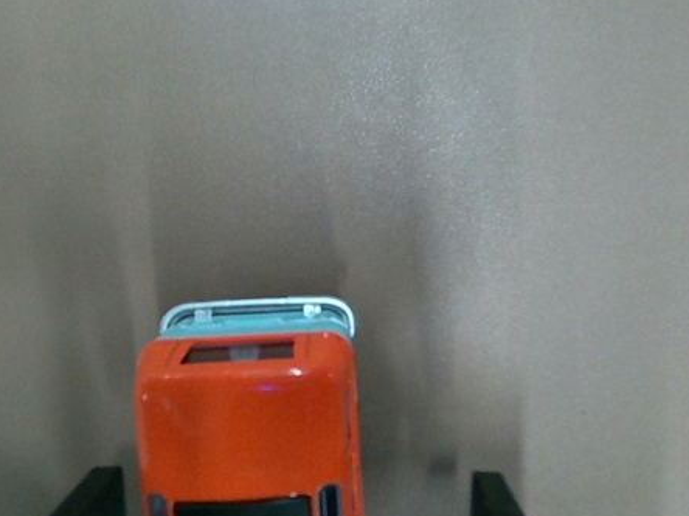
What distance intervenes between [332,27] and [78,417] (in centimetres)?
12.9

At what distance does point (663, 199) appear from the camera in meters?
0.167

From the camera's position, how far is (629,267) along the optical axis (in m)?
0.169

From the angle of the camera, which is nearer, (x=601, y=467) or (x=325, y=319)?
(x=325, y=319)

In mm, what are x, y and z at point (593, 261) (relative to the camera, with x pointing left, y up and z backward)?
(-70, -1, -168)

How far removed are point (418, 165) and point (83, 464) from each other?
127mm

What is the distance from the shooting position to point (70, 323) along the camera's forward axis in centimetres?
16.6

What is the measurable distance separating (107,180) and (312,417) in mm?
91

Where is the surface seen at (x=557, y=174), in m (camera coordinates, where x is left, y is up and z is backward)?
(-0.059, 0.023, -0.166)

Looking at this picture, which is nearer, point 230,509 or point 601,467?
point 230,509

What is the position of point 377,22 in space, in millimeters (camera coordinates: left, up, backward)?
(-9, 63, -161)

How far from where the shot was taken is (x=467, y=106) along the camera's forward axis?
16.3 cm

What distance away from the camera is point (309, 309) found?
15.6 cm

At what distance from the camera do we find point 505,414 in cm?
17.2

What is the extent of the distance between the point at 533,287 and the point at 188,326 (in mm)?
94

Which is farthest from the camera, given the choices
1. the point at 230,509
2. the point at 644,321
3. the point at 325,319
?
the point at 644,321

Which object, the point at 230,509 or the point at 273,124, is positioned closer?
the point at 230,509

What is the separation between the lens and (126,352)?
167 mm

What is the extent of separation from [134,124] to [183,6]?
0.034 meters

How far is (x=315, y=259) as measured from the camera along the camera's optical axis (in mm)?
166

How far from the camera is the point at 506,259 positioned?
16.8 centimetres

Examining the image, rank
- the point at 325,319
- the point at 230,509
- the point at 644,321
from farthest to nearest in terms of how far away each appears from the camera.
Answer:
the point at 644,321 > the point at 325,319 > the point at 230,509

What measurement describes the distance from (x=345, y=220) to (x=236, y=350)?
5.7 cm
